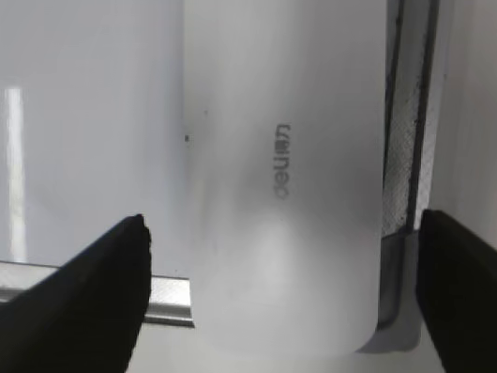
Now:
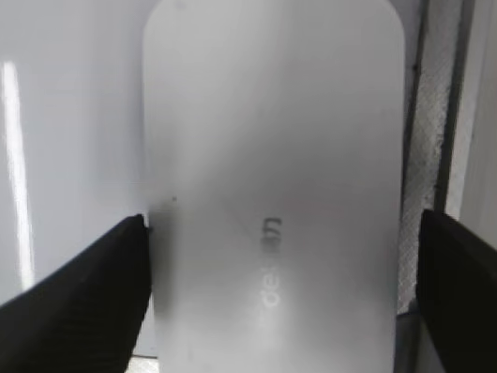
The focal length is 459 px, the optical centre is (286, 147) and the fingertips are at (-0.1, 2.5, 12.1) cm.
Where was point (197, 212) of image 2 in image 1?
[223, 123]
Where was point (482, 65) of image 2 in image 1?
[452, 19]
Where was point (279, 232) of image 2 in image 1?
[289, 137]
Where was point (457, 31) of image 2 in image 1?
out of view
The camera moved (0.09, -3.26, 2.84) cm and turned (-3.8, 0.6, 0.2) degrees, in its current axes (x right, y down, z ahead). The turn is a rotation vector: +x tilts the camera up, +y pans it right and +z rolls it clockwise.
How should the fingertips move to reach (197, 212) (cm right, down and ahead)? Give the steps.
Match in image 1: (223, 123)
Lens distortion: small
Without the rotation = (223, 123) rotated by (3.8, -0.6, -0.2) degrees = (218, 92)
Shift in y = 92 - 212 = -120 px
Pixels from centre = 92 - 147 = -55 px
Depth = (focal length × move down - pixels from centre × move ahead) / shift = (459 × (-3.26) - (-55) × 2.84) / (-120) = (-1496.34 - (-156.2)) / (-120) = -1340.14 / (-120) = 11.2 cm
Right of the camera = (x - centre x) × depth / focal length = (197 - 286) × 11.2 / 459 = -2.2 cm
Down from the camera = (y - centre y) × depth / focal length = (212 - 147) × 11.2 / 459 = 1.6 cm
Offset = (right, down, depth) - fingertips = (-2.2, 1.6, 11.2) - (-0.1, 2.5, 12.1) = (-2.1, -0.9, -0.9) cm
Between the fingers? maybe
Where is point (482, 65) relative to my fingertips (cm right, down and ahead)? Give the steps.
Match in image 1: (452, 19)
Lens distortion: small
Without the rotation = (452, 19) rotated by (3.8, -0.6, -0.2) degrees = (450, -15)
Shift in y = -15 - 65 = -80 px
Pixels from centre = -15 - 147 = -162 px
Depth = (focal length × move down - pixels from centre × move ahead) / shift = (459 × (-3.26) - (-162) × 2.84) / (-80) = (-1496.34 - (-460.08)) / (-80) = -1036.26 / (-80) = 13.0 cm
Right of the camera = (x - centre x) × depth / focal length = (482 - 286) × 13.0 / 459 = 5.6 cm
Down from the camera = (y - centre y) × depth / focal length = (65 - 147) × 13.0 / 459 = -2.3 cm
Offset = (right, down, depth) - fingertips = (5.6, -2.3, 13.0) - (-0.1, 2.5, 12.1) = (5.7, -4.8, 0.9) cm
Between the fingers? no
